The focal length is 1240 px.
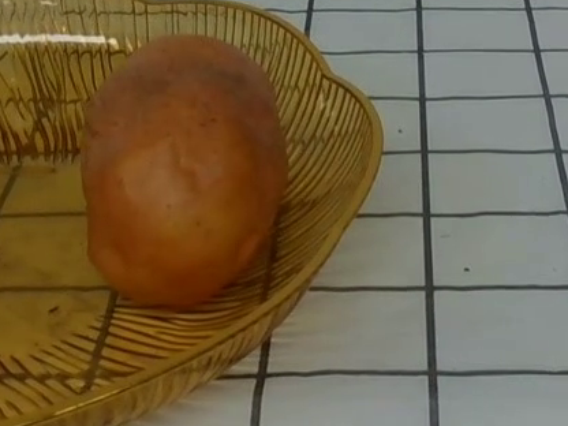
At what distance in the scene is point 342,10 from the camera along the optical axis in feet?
1.815

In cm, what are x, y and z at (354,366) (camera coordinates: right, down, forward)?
(2.0, 4.3, 34.8)

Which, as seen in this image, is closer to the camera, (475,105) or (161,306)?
(161,306)

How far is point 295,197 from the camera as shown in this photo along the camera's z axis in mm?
404

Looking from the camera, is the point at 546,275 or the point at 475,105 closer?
the point at 546,275

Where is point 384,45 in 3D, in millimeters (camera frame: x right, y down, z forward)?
(42, -71, 521)

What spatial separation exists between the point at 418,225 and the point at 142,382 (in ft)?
0.446

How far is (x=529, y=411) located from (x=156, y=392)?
100 mm

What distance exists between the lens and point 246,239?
0.353 meters

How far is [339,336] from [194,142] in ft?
0.234

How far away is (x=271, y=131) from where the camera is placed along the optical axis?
369 mm

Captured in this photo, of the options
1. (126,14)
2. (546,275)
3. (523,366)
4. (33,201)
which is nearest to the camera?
(523,366)

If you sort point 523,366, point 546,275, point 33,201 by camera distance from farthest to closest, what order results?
point 33,201, point 546,275, point 523,366

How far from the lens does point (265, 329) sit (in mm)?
321

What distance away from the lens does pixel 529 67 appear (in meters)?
0.497

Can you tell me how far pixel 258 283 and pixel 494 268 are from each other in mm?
74

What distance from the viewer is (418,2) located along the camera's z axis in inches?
21.86

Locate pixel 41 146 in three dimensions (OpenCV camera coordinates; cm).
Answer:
(-8.8, -2.4, 45.9)

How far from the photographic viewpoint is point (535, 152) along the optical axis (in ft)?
1.443

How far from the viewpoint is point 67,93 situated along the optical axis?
470 mm

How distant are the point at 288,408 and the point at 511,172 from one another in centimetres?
14.0
